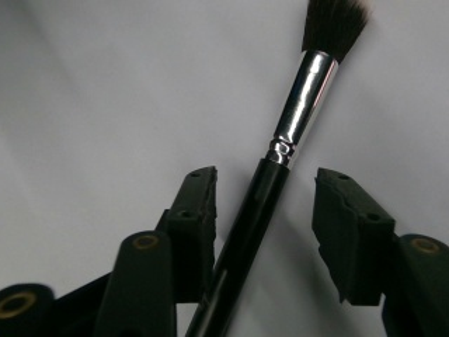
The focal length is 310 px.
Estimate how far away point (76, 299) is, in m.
0.06
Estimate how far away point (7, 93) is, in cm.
14.0
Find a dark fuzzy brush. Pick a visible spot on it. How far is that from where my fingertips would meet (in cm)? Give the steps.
Where the fingertips would meet: pixel (259, 186), depth ≈ 11.2 cm
Dark fuzzy brush: pixel (336, 17), depth ≈ 11.4 cm
Ahead = object depth - fingertip depth = 11.4 - 11.2 = 0.2 cm
Right of the fingertips ≈ 2.9 cm
Down from the fingertips ≈ -6.3 cm
Distance = √(ahead² + right² + down²) = √(0.2² + 2.9² + (-6.3)²) = 6.9 cm
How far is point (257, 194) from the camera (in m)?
0.11
